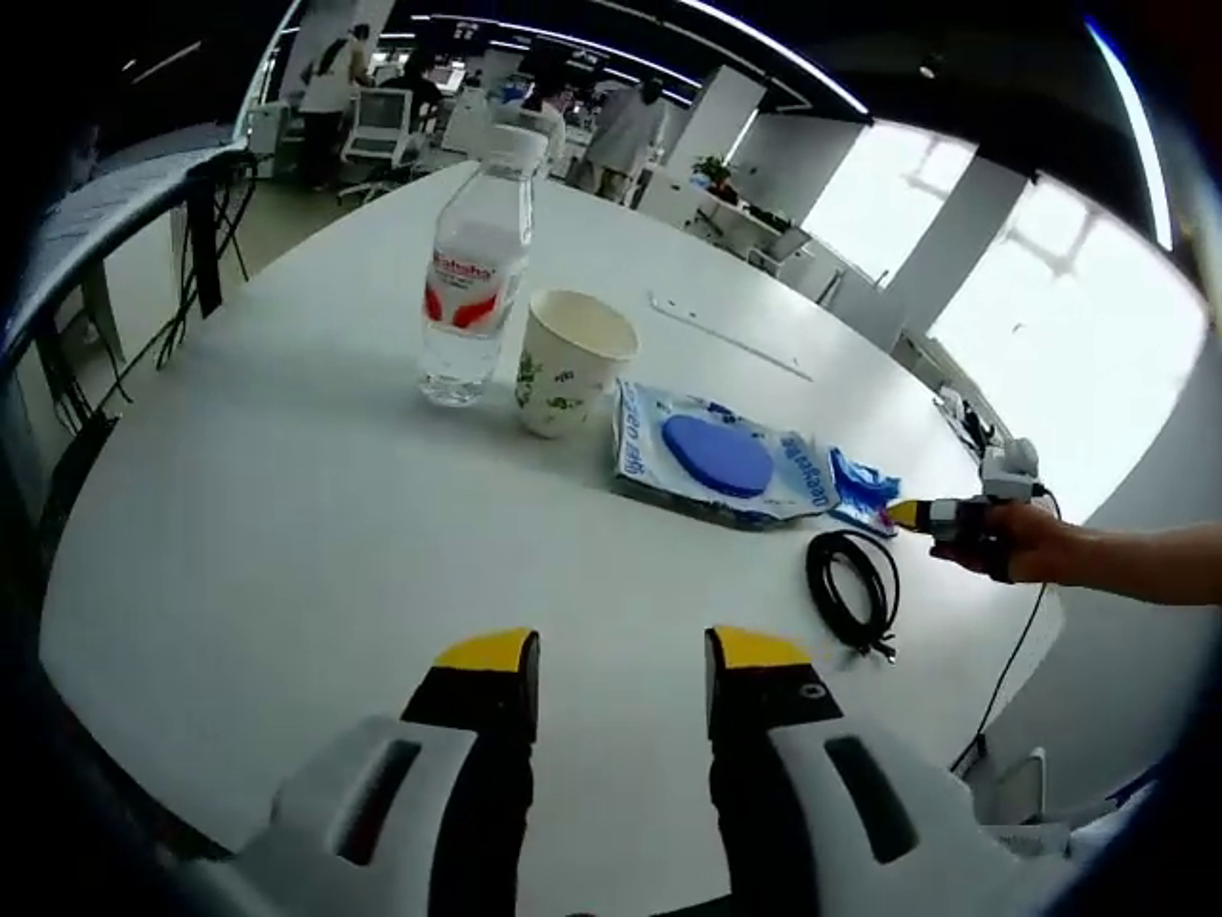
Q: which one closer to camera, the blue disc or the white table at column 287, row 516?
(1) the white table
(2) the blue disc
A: (1) the white table
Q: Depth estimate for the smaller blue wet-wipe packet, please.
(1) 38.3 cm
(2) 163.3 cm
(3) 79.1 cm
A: (1) 38.3 cm
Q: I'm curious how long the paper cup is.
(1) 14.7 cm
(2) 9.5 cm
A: (2) 9.5 cm
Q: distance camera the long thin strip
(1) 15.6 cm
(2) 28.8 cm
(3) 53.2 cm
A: (3) 53.2 cm
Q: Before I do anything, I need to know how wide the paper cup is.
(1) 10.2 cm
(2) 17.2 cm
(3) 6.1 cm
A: (3) 6.1 cm
